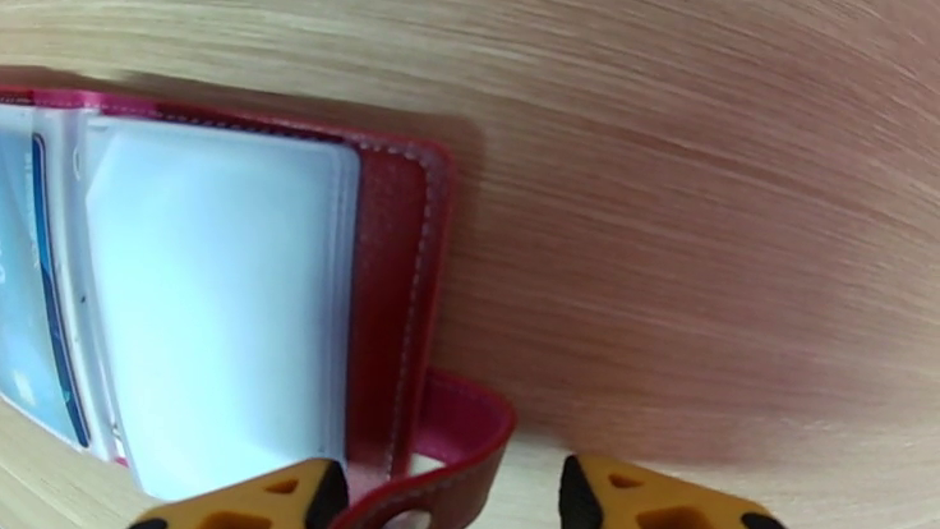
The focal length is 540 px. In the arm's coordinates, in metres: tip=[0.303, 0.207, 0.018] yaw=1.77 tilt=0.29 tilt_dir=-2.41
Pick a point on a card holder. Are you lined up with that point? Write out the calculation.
Card holder: pixel (402, 408)
Going straight down, the gripper lands at: (459, 481)
Error right in the picture ≈ -0.011 m
Error up in the picture ≈ 0.012 m
Picture right, in the arm's axes = (cos(yaw), sin(yaw)) = (cos(1.77), sin(1.77)) = (-0.198, 0.980)
Picture up, in the arm's axes = (-sin(yaw), cos(yaw)) = (-0.980, -0.198)
Move = error right × picture right + error up × picture up = -0.011 × (-0.198, 0.980) + 0.012 × (-0.980, -0.198) = (-0.010, -0.013) m
Goal = tip + move = (0.303, 0.207) + (-0.010, -0.013) = (0.293, 0.194) m
Length of the move = √((-0.010)² + (-0.013)²) = 0.016 m
Lined up (within 0.02 m)? 0.016 < 0.02, so yes
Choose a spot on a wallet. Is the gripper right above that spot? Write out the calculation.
Wallet: pixel (199, 286)
Going straight down, the gripper lands at: (459, 481)
Error right in the picture ≈ -0.049 m
Error up in the picture ≈ 0.034 m
Picture right, in the arm's axes = (cos(yaw), sin(yaw)) = (cos(1.77), sin(1.77)) = (-0.198, 0.980)
Picture up, in the arm's axes = (-sin(yaw), cos(yaw)) = (-0.980, -0.198)
Move = error right × picture right + error up × picture up = -0.049 × (-0.198, 0.980) + 0.034 × (-0.980, -0.198) = (-0.024, -0.055) m
Goal = tip + move = (0.303, 0.207) + (-0.024, -0.055) = (0.279, 0.152) m
Length of the move = √((-0.024)² + (-0.055)²) = 0.060 m
Lined up (within 0.02 m)? 0.060 ≥ 0.02, so no
